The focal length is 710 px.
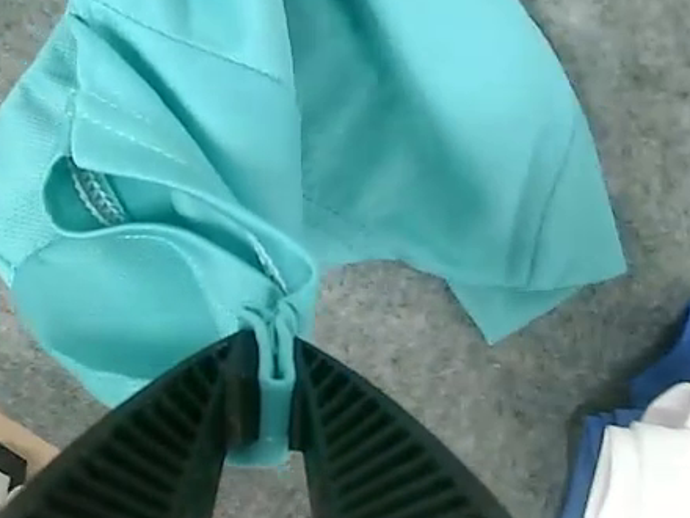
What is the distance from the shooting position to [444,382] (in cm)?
27.6

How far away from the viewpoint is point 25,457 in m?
0.257

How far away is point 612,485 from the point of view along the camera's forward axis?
243 millimetres

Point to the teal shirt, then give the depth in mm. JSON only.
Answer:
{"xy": [381, 99], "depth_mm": 237}

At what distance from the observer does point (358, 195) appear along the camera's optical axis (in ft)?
0.800

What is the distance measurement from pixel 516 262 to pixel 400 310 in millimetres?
46

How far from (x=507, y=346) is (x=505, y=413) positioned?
1.12 inches

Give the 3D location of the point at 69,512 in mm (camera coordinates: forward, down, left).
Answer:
(86, 31, 34)

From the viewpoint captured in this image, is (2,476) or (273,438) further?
(2,476)

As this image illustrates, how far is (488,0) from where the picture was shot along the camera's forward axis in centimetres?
22.5

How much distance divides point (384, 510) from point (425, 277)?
0.176 m

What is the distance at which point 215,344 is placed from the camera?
127mm

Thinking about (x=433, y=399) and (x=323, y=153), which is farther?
(x=433, y=399)

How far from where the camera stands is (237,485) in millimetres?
272

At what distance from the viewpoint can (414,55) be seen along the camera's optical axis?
22.7 centimetres

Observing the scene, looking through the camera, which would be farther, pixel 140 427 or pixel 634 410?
pixel 634 410

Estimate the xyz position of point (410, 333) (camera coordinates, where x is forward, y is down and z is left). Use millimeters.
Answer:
(269, 28, -25)
